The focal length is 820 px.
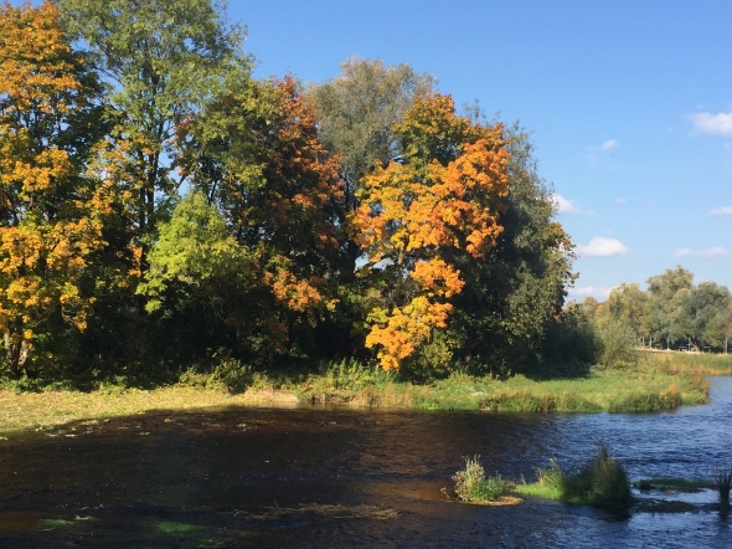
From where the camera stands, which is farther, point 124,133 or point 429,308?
point 429,308

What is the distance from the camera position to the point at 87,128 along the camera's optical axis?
33.2 meters

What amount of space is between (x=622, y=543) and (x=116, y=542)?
9394 millimetres

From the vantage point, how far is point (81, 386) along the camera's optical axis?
32.4 m

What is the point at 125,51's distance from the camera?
33309 mm

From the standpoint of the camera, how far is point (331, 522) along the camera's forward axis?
16085 millimetres

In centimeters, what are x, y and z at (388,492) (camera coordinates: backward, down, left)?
(-1904, 510, -54)

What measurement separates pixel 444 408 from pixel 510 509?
17878 millimetres

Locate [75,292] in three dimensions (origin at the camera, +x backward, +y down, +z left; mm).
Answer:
(-28817, 645, 10148)

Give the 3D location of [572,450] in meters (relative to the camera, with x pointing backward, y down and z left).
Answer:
(-25.48, 5.50, -6.46)

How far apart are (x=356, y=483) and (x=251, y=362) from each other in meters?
19.9

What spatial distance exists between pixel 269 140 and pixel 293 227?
161 inches

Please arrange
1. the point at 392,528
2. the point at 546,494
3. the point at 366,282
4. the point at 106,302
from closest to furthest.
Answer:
the point at 392,528
the point at 546,494
the point at 106,302
the point at 366,282

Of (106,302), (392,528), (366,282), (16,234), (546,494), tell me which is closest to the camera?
(392,528)

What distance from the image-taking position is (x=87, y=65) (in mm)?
33322

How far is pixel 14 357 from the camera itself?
1269 inches

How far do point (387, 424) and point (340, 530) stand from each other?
49.5 ft

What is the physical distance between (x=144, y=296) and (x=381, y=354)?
1139cm

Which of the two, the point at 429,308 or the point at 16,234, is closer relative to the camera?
the point at 16,234

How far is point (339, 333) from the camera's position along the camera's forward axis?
43530 millimetres

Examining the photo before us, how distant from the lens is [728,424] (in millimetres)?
34686

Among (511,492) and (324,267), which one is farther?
(324,267)

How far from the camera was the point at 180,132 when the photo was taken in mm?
33952
